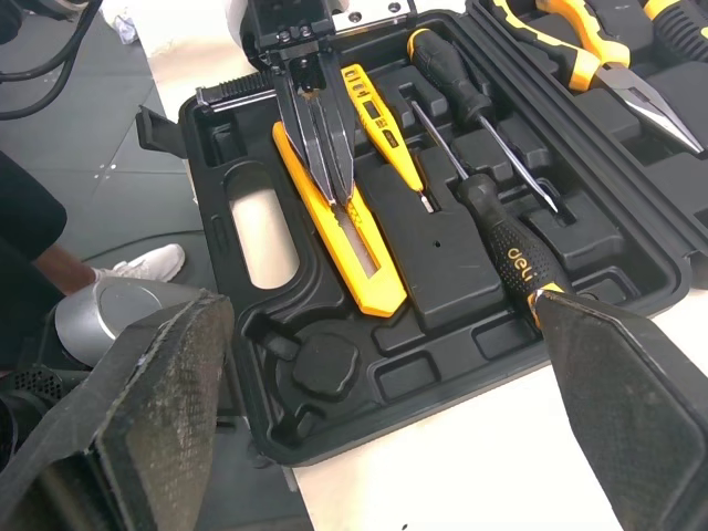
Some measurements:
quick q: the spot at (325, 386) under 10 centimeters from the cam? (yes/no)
No.
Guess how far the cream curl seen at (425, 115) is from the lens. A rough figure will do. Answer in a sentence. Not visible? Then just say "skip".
skip
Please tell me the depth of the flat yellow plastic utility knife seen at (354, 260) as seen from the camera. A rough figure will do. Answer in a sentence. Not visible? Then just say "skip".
From the lens, the flat yellow plastic utility knife seen at (354, 260) is about 21 centimeters away.
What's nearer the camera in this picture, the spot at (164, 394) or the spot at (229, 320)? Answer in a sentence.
Between the spot at (164, 394) and the spot at (229, 320), the lens is nearest to the spot at (164, 394).
